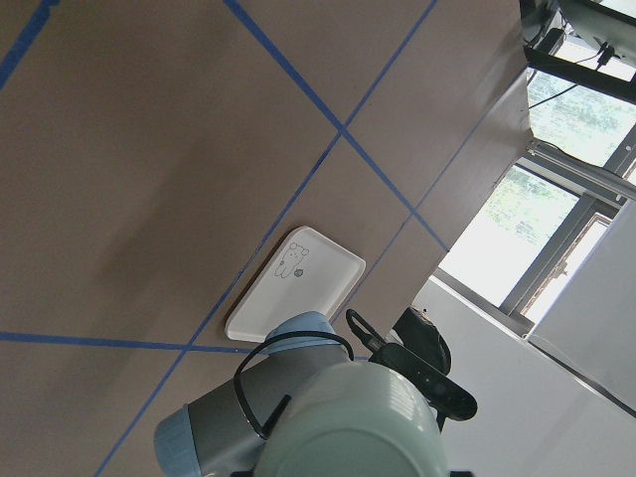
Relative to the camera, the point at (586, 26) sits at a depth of 924 millimeters.
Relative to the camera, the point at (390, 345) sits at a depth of 402 millimeters.
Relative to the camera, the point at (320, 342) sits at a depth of 504 millimeters.
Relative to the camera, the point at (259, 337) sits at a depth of 828 millimeters.
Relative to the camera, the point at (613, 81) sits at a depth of 1008 millimeters.
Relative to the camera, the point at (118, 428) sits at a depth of 689 millimeters.
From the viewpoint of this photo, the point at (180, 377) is 731 millimeters away.
